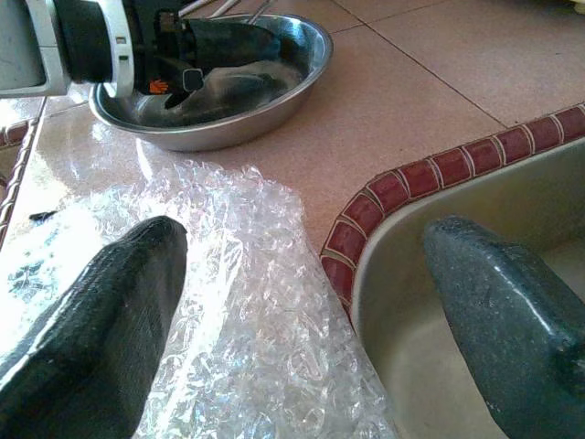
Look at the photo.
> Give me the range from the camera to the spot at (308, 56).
276 mm
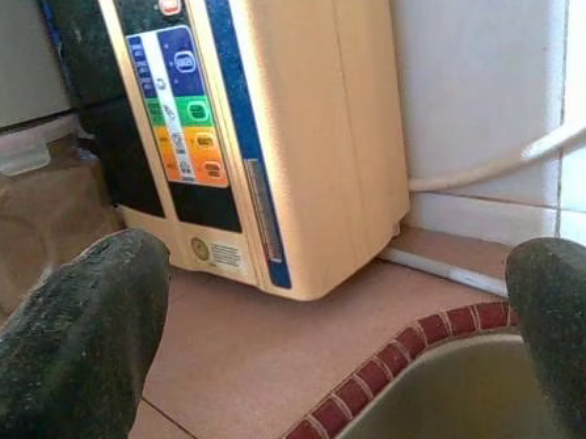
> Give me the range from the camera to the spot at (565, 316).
79 mm
